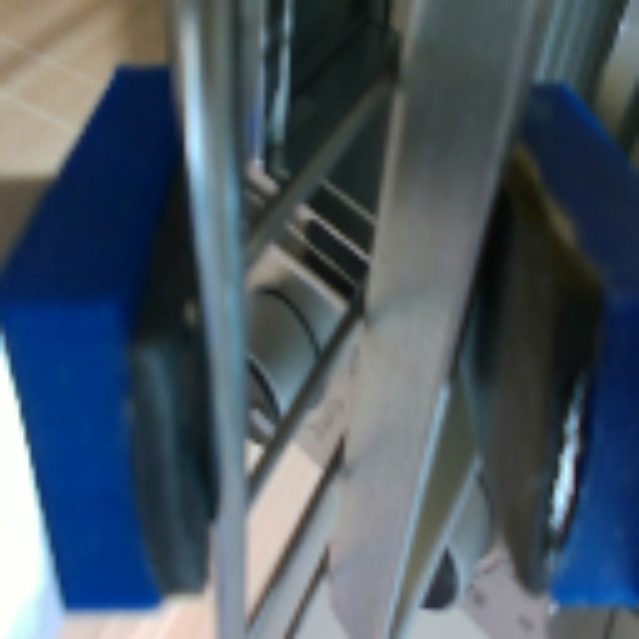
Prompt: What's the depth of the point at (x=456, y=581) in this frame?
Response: 19.6 centimetres

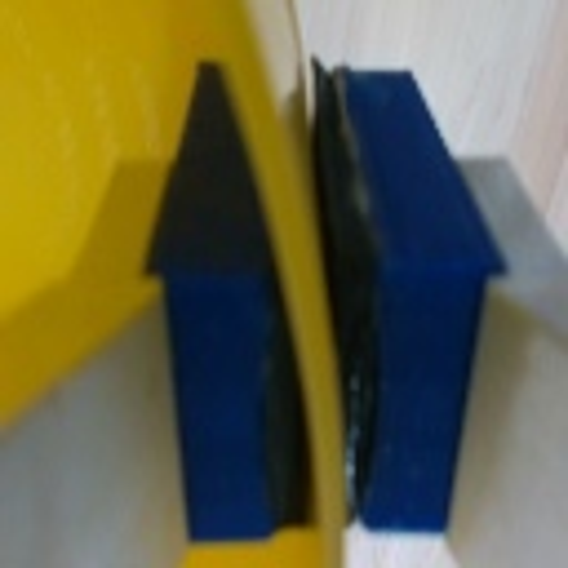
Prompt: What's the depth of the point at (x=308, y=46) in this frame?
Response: 29.9 centimetres

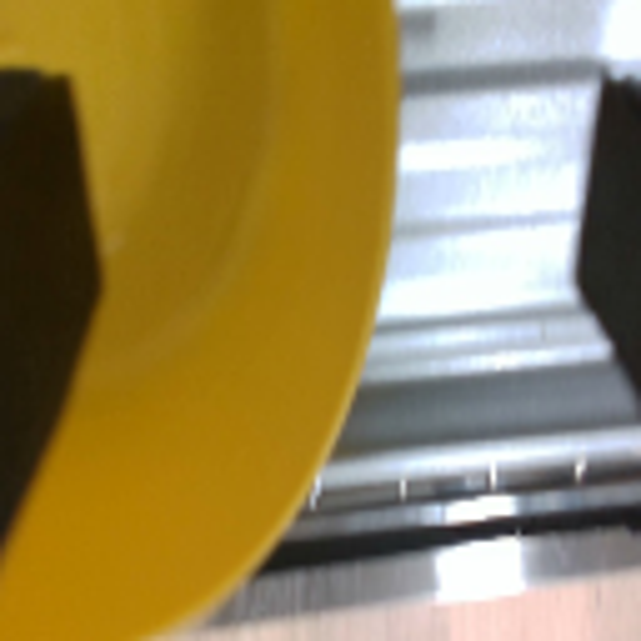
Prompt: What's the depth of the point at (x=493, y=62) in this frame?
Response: 11.3 centimetres

